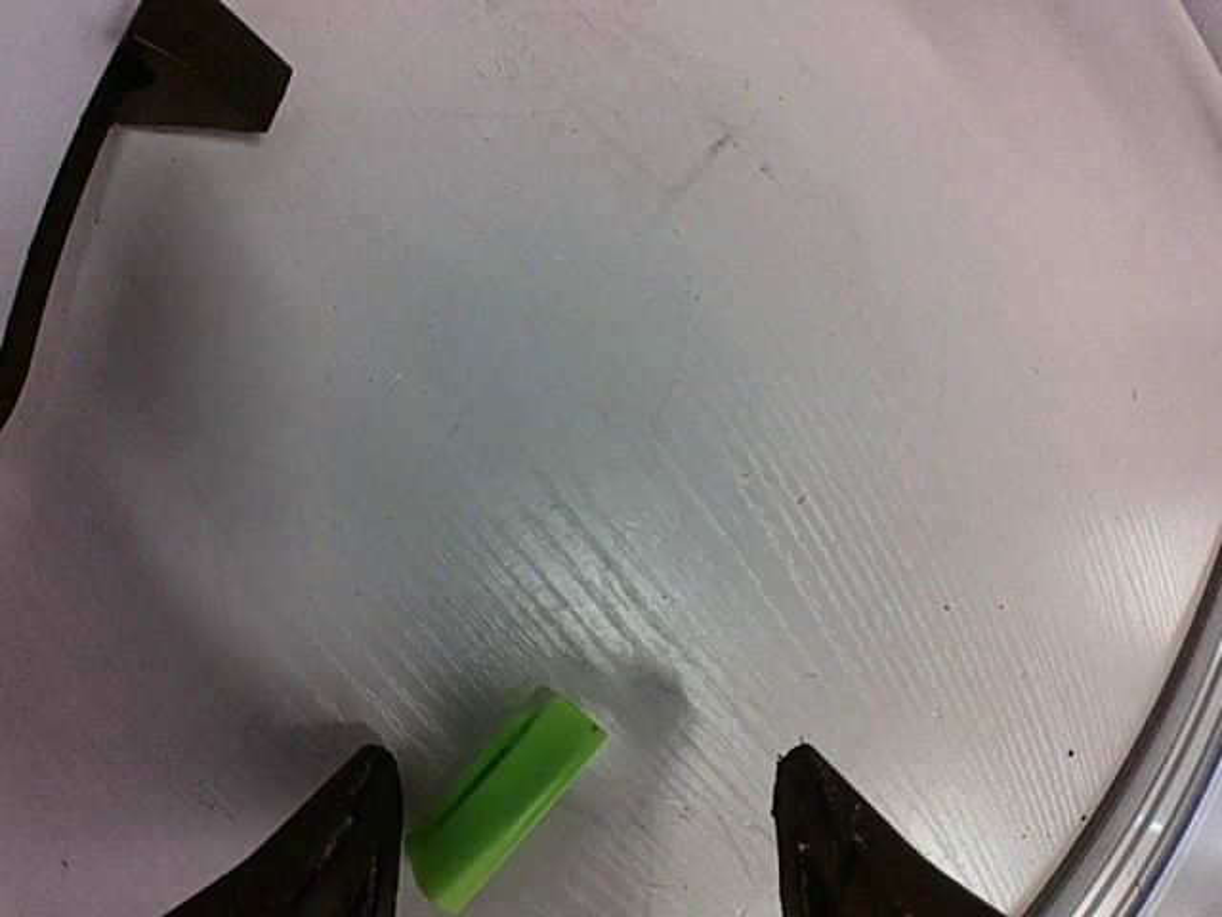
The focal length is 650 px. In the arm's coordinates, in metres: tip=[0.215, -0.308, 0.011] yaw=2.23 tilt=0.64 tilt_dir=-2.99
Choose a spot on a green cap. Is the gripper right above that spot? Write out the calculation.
Green cap: at (510, 788)
Going straight down, the gripper lands at: (585, 763)
Gap right in the picture ≈ -0.012 m
Gap up in the picture ≈ -0.003 m
Picture right, in the arm's axes = (cos(yaw), sin(yaw)) = (cos(2.23), sin(2.23)) = (-0.612, 0.790)
Picture up, in the arm's axes = (-sin(yaw), cos(yaw)) = (-0.790, -0.612)
Move = gap right · picture right + gap up · picture up = -0.012 · (-0.612, 0.790) + (-0.003) · (-0.790, -0.612) = (0.010, -0.008) m
New position = tip + move = (0.215, -0.308) + (0.010, -0.008) = (0.225, -0.316) m
Length of the move = √(0.010² + (-0.008)²) = 0.013 m
Lined up (within 0.02 m)? 0.013 < 0.02, so yes
